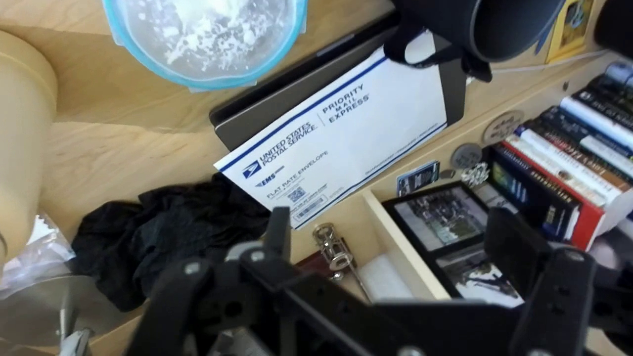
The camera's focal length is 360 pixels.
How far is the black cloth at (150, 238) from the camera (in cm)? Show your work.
Real span ≈ 22.1 cm
Edges: (86, 275), (238, 188)
Apparent span = √((238 - 86)² + (275 - 188)²) = 175 px
Depth = focal length × real span / apparent span = 360 × 22.1 / 175 = 45.5 cm
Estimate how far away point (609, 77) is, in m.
0.726
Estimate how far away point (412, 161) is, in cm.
64.8
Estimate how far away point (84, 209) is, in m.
0.457
